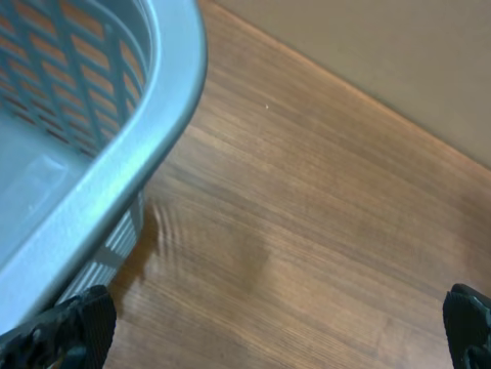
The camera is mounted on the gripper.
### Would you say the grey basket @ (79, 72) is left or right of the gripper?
left

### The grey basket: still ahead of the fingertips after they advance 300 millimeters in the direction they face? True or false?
false

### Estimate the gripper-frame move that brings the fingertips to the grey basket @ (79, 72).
129 millimeters to the left, 44 millimeters up, 150 millimeters forward

